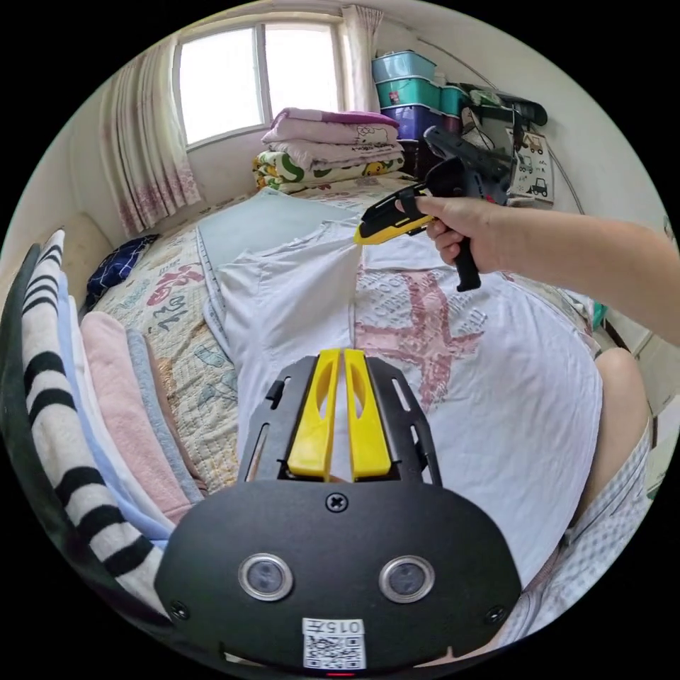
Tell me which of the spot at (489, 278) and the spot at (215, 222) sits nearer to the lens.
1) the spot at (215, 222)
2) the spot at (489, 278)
2) the spot at (489, 278)
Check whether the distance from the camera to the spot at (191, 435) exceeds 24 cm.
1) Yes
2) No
1) Yes
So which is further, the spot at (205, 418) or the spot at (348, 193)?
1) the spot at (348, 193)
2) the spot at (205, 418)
1) the spot at (348, 193)
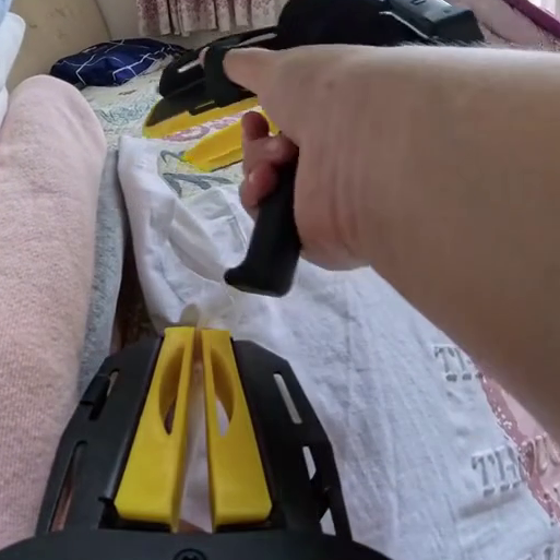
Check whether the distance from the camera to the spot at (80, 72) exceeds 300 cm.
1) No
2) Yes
1) No
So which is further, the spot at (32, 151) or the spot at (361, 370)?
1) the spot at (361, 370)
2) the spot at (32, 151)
1) the spot at (361, 370)
